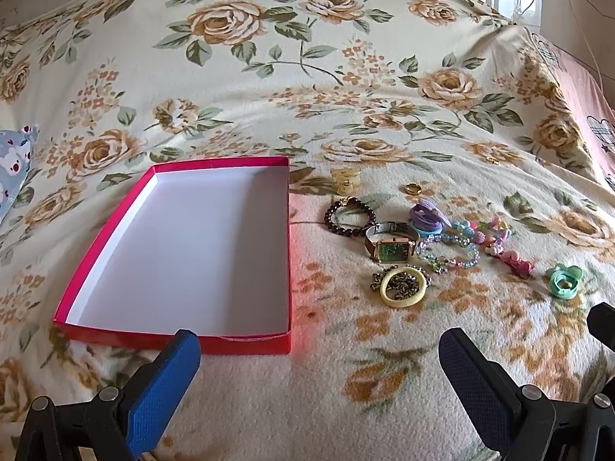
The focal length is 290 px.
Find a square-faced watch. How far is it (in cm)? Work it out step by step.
Position in the image: (395, 249)
Edge pixels: (365, 242), (417, 242)
Size in the image = 417 - 365 = 52 px
Actual size ≈ 5.1 cm
Distance from the camera = focal length * actual size / size in the image = 290 * 5.1 / 52 = 28.4 cm
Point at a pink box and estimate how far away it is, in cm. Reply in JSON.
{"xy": [192, 251], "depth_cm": 28.4}
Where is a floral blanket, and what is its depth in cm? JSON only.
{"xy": [350, 435], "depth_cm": 15.3}
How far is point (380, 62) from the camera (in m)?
0.604
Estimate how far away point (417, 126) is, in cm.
56.2
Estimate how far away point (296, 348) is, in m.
0.206
